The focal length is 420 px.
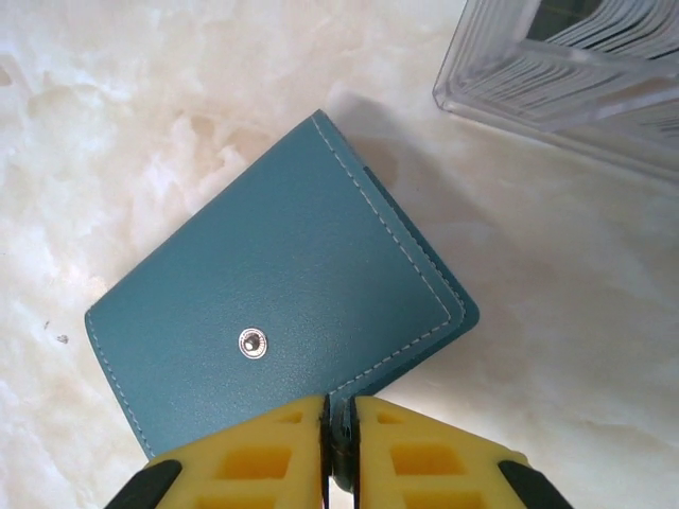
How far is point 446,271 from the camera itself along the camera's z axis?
0.105 m

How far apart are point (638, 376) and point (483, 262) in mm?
53

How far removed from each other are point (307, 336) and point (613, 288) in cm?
8.7

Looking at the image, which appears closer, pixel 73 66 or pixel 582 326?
pixel 582 326

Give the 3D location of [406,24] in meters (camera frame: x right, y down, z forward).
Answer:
(0.021, -0.073, 0.128)

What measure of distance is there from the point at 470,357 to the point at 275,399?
0.060 metres

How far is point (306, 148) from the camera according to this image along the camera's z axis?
114mm

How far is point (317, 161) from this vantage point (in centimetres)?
11.3

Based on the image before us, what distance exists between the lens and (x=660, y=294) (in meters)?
0.114

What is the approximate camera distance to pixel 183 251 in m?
0.126

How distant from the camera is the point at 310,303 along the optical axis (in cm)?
11.3

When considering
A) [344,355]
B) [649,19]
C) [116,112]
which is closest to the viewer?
[649,19]

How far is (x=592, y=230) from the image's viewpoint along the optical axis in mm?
118

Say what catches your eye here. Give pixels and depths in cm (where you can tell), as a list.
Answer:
- marbled table (118, 118): 15.5 cm
- teal card holder (281, 308): 11.5 cm
- clear rack (562, 86)

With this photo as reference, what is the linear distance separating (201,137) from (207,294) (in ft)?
0.196

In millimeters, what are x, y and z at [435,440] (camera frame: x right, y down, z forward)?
(16, 30, 70)

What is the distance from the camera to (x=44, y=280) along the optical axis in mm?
167

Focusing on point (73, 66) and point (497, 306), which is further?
point (73, 66)
